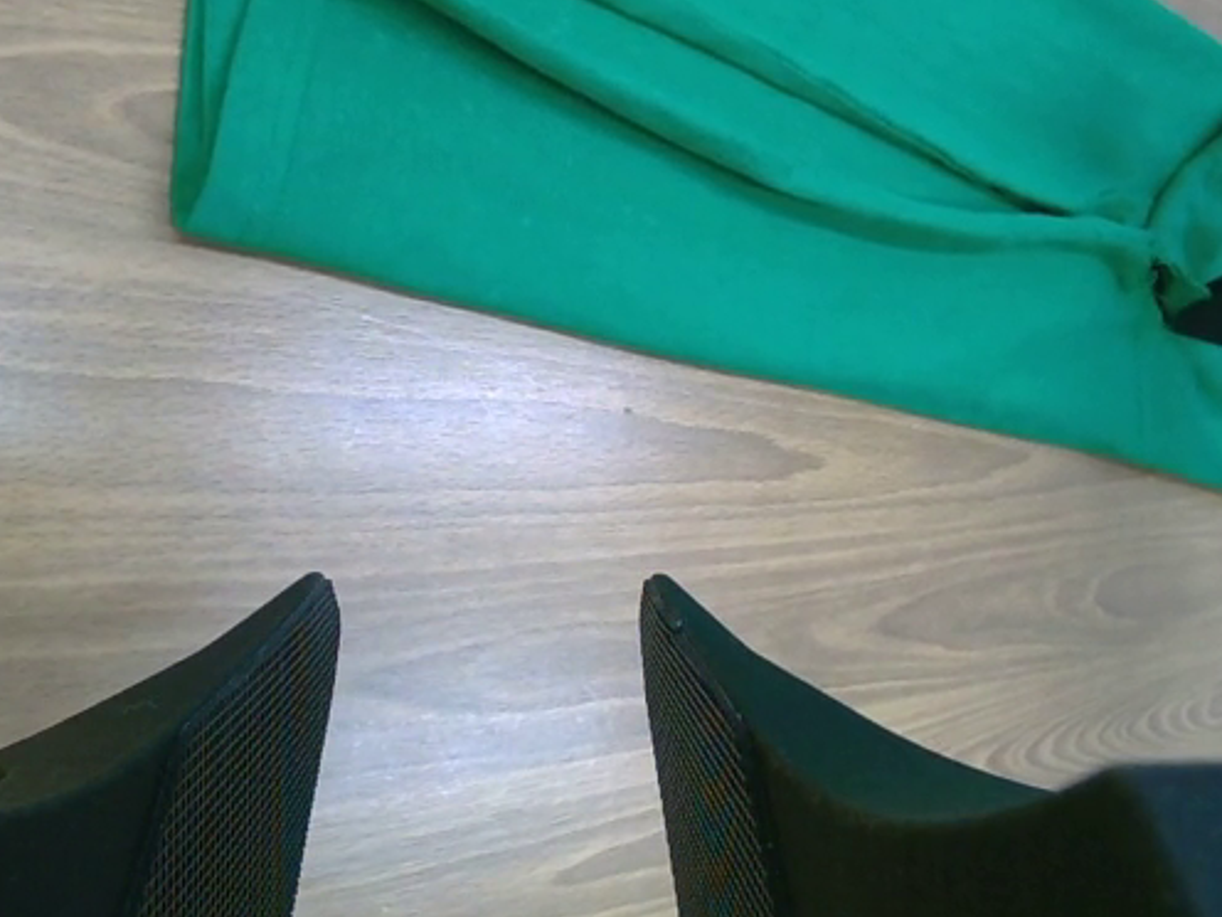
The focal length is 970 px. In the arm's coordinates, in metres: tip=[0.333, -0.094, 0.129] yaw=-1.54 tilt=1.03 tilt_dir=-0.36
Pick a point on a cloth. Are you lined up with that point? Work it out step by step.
Cloth: pixel (843, 131)
Spot straight below the gripper: (258, 551)
Error right in the image ≈ 0.221 m
Error up in the image ≈ 0.151 m
Image right, in the arm's axes = (cos(yaw), sin(yaw)) = (cos(-1.54), sin(-1.54)) = (0.031, -1.000)
Image up, in the arm's axes = (-sin(yaw), cos(yaw)) = (1.000, 0.031)
Move = error right × image right + error up × image up = 0.221 × (0.031, -1.000) + 0.151 × (1.000, 0.031) = (0.158, -0.216) m
New position = tip + move = (0.333, -0.094) + (0.158, -0.216) = (0.491, -0.310) m
Distance to move = √(0.158² + (-0.216)²) = 0.268 m
Lined up (within 0.02 m)? 0.268 ≥ 0.02, so no
